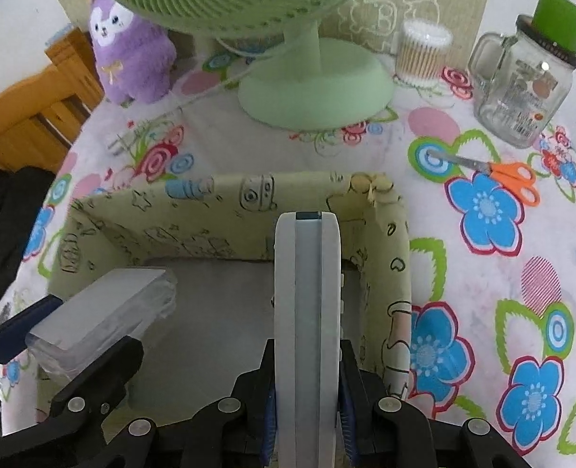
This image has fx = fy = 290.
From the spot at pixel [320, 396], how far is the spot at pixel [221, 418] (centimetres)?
3.2 centimeters.
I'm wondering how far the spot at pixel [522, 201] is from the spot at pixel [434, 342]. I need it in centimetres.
16.8 centimeters.
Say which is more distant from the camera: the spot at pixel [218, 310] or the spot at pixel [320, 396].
The spot at pixel [218, 310].
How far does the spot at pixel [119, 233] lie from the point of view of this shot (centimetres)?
18.2 centimeters.
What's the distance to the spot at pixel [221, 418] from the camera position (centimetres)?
6.7 centimeters.
